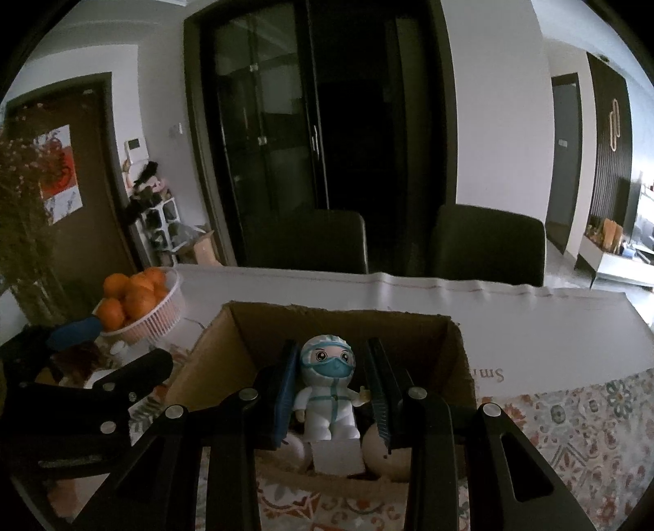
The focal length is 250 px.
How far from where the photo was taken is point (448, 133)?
963 millimetres

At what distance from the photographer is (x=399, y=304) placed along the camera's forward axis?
46.6cm

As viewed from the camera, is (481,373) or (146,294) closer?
(481,373)

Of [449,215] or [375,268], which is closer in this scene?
[449,215]

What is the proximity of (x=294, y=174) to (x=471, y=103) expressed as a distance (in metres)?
1.083

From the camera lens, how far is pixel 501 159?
0.949 metres

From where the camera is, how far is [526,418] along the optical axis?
0.225 meters

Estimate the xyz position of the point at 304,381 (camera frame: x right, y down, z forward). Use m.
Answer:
(-0.011, 0.043, 0.103)

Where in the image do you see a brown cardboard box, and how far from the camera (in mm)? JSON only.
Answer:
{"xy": [327, 327], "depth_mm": 242}

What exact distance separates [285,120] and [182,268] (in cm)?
106.0

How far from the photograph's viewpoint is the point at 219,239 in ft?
5.485

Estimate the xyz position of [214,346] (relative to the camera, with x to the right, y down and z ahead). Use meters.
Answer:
(-0.117, 0.065, 0.229)

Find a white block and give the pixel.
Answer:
(335,454)

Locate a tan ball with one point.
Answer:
(378, 454)

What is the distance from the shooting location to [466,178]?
1064 mm

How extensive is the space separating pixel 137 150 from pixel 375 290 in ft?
6.670

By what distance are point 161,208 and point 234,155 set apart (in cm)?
65.0

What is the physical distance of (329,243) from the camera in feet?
2.042

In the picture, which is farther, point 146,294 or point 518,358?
point 146,294

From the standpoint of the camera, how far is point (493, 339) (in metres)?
0.358
